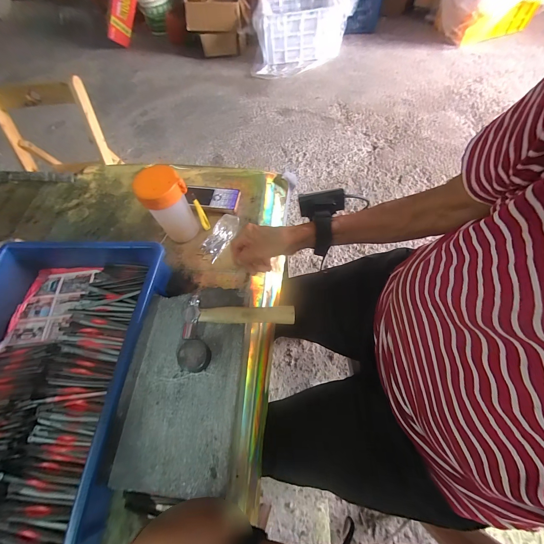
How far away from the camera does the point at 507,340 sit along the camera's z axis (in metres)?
0.186

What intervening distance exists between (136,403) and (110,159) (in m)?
1.031

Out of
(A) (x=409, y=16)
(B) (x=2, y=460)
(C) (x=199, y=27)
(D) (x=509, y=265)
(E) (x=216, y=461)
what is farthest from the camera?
(A) (x=409, y=16)

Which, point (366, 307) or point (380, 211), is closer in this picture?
point (380, 211)

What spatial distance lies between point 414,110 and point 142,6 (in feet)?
7.019

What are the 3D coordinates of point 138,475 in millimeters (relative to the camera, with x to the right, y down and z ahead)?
(-147, 225, 286)

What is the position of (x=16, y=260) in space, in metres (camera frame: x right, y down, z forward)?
(-0.434, -0.020, 0.440)

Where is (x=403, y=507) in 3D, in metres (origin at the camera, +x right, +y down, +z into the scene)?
(0.168, 0.301, 0.332)

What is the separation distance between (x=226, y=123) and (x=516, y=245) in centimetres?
167.3

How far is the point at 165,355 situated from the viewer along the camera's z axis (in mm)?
347

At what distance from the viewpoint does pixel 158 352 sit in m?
0.350

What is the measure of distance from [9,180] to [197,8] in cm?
182.6

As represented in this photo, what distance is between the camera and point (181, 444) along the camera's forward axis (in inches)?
11.72

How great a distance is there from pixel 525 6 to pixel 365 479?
8.382 ft

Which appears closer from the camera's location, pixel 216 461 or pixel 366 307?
pixel 216 461

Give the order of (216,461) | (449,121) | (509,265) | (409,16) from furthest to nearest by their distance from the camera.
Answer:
(409,16), (449,121), (216,461), (509,265)

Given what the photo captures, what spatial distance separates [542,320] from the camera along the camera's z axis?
160 millimetres

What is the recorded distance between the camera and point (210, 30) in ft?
5.804

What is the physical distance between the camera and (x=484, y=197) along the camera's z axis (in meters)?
0.262

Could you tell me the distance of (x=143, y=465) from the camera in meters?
0.290

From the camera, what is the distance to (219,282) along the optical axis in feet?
1.498

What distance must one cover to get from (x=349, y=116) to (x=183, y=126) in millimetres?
978

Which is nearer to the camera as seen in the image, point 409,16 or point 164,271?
point 164,271
